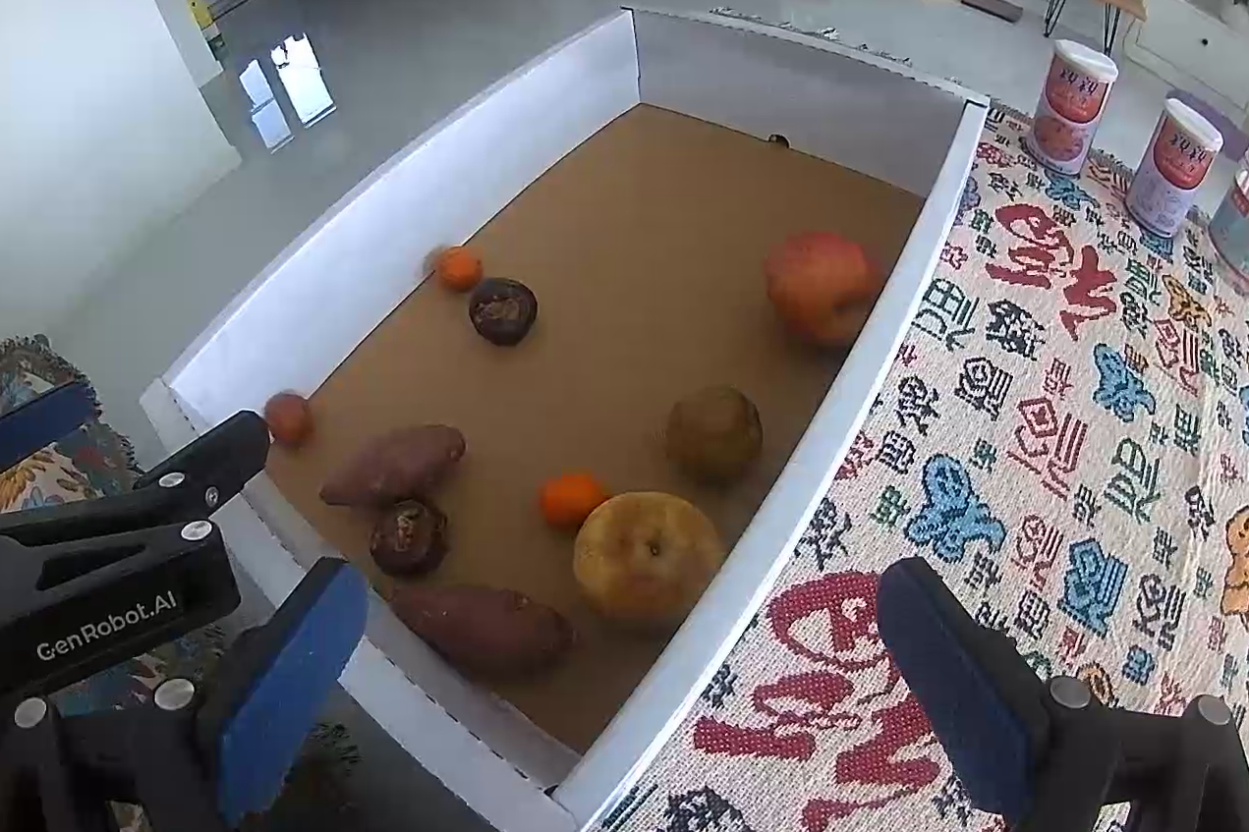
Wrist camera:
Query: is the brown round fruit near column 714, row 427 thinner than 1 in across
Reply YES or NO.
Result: NO
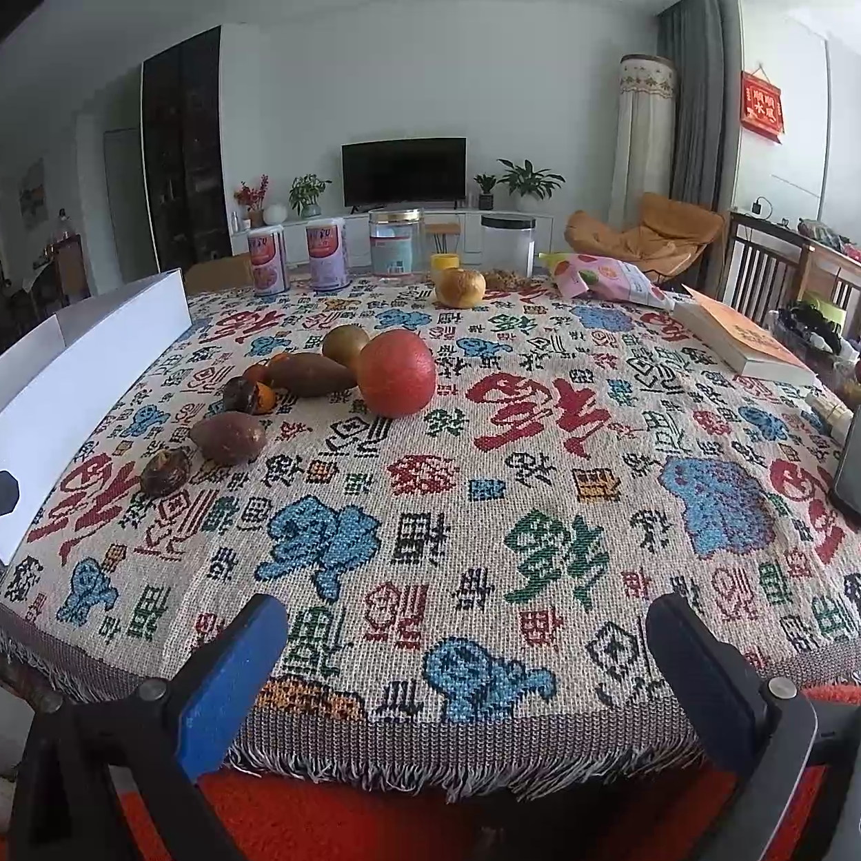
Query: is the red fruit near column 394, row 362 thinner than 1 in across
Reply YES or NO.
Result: NO
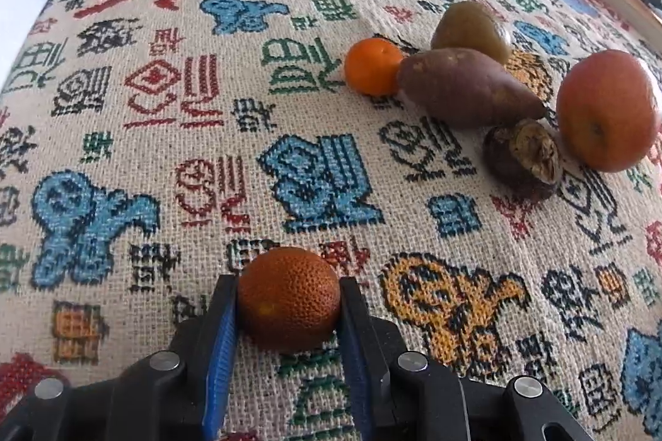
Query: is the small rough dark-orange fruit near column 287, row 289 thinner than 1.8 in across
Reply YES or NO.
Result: YES
